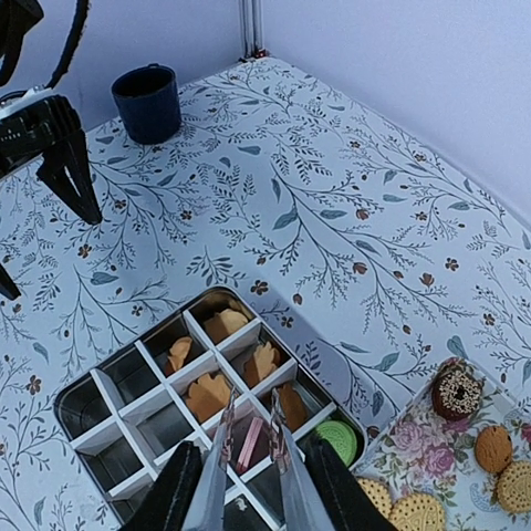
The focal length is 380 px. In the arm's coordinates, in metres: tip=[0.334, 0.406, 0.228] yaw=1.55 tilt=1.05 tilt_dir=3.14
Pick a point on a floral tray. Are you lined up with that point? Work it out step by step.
Floral tray: pixel (423, 454)
Spot straight below the gripper: (265, 480)
Offset right in the picture ≈ 0.134 m
Offset up in the picture ≈ 0.009 m
Picture right, in the arm's axes = (cos(yaw), sin(yaw)) = (cos(1.55), sin(1.55)) = (0.021, 1.000)
Picture up, in the arm's axes = (-sin(yaw), cos(yaw)) = (-1.000, 0.021)
Move = offset right × picture right + offset up × picture up = 0.134 × (0.021, 1.000) + 0.009 × (-1.000, 0.021) = (-0.006, 0.134) m
Target = tip + move = (0.334, 0.406) + (-0.006, 0.134) = (0.328, 0.540) m
Distance to move = √((-0.006)² + 0.134²) = 0.134 m
Lined up (within 0.02 m)? 0.134 ≥ 0.02, so no
